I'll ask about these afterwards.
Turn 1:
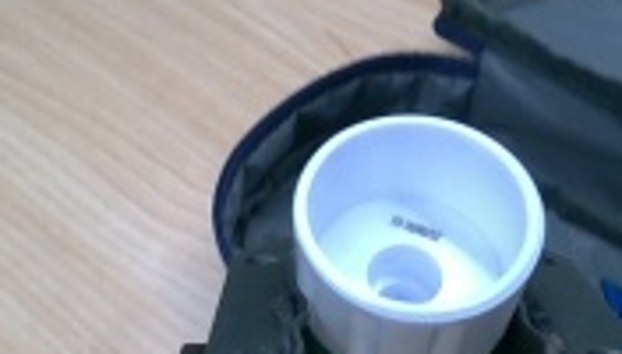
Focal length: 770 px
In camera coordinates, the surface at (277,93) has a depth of 12.6 in.
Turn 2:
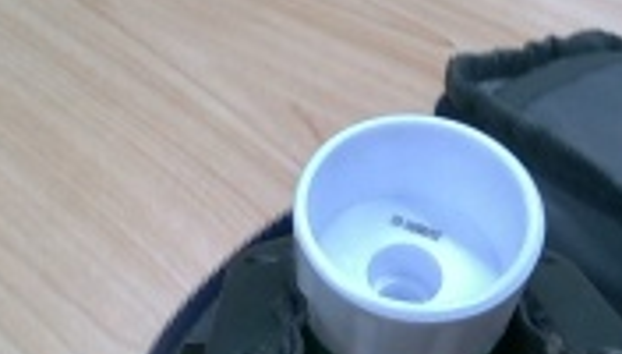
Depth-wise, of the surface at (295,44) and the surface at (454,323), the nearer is the surface at (454,323).
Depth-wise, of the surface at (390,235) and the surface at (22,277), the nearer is the surface at (390,235).
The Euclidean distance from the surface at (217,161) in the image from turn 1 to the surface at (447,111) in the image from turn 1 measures 3.5 in.
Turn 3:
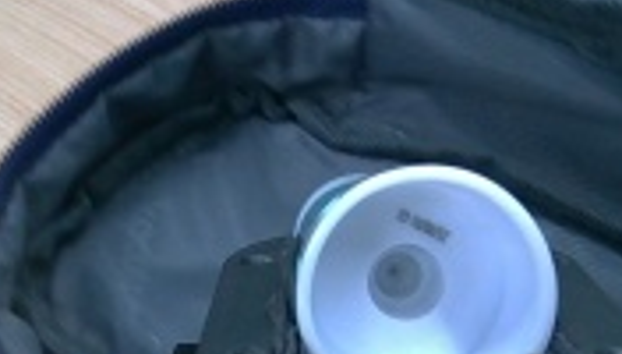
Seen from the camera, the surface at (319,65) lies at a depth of 7.9 in.
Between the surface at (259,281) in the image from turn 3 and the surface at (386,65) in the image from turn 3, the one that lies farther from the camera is the surface at (386,65) in the image from turn 3.
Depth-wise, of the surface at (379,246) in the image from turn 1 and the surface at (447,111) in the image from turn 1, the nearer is the surface at (379,246) in the image from turn 1.
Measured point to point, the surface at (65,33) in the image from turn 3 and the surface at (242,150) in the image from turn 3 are 4.0 in apart.
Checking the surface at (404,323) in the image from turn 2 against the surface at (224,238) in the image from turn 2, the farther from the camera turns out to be the surface at (224,238) in the image from turn 2.
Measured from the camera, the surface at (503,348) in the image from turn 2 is 3.5 in away.
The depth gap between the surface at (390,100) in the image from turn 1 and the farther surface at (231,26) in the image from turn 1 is 3.4 in.
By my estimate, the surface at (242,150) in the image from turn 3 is 7.8 in from the camera.
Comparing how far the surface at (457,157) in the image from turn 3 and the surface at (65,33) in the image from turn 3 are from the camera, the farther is the surface at (65,33) in the image from turn 3.
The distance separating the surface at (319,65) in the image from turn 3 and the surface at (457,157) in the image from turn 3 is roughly 1.7 in.
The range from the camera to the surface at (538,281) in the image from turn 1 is 3.5 in.
